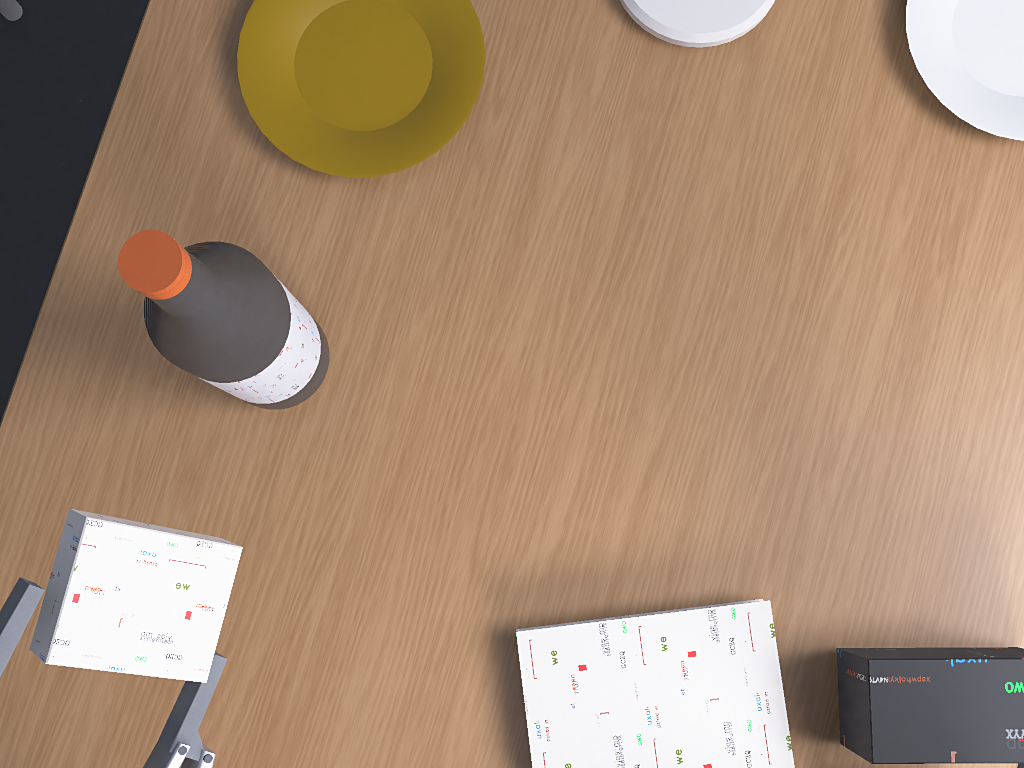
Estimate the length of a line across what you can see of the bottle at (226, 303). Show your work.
Real size ≈ 7.3 cm
Edge pixels: (192, 373), (252, 254)
Size in pixels = √((252 − 192)² + (373 − 254)²) = 133 px
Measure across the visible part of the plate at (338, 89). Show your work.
Real size ≈ 17.2 cm
Edge pixels: (241, 89), (480, 89)
Size in pixels = 480 − 241 = 239 px
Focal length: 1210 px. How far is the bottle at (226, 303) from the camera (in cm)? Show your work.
Depth = focal length × real size ÷ size in pixels = 1210 × 7.3 ÷ 133 = 66.4 cm
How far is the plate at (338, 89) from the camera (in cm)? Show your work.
Depth = focal length × real size ÷ size in pixels = 1210 × 17.2 ÷ 239 = 87.1 cm
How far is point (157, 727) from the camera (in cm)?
83.1
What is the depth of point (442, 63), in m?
0.883
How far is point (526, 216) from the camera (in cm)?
87.6
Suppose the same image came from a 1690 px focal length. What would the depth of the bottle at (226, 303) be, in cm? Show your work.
Depth = focal length × real size ÷ size in pixels = 1690 × 7.3 ÷ 133 = 92.8 cm
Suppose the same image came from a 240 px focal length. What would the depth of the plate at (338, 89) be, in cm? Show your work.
Depth = focal length × real size ÷ size in pixels = 240 × 17.2 ÷ 239 = 17.3 cm
